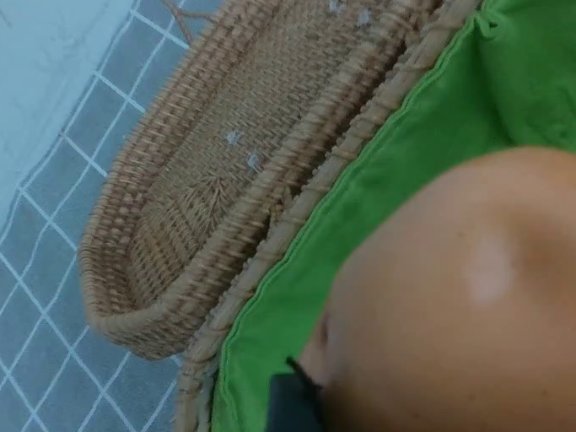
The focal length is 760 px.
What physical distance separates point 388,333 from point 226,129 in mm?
299

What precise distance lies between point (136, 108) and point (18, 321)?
16.3cm

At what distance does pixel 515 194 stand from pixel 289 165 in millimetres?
177

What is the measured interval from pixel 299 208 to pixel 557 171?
0.144m

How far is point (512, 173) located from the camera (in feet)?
0.330

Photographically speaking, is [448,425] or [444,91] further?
[444,91]

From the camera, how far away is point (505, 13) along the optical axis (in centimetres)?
23.3

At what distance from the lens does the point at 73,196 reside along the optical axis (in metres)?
0.502

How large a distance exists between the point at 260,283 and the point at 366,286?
0.141 m

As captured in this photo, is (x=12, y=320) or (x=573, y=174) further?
(x=12, y=320)

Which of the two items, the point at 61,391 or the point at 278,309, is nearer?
the point at 278,309

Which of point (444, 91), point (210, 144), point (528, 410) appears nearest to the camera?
point (528, 410)

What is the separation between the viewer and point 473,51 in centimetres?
23.8

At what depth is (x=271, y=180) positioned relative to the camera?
272mm

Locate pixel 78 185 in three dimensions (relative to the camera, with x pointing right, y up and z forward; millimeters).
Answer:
(-141, 21, 504)

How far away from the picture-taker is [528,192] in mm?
97

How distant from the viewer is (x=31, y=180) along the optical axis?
0.522 metres

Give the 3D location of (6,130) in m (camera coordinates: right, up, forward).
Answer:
(-0.185, 0.057, 0.491)

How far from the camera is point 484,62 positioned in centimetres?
24.1

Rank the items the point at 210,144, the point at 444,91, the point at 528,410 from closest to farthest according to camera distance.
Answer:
1. the point at 528,410
2. the point at 444,91
3. the point at 210,144

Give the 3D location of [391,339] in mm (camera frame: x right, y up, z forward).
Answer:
(13, -15, 95)

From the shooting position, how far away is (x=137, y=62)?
0.504m

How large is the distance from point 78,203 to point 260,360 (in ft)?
0.955
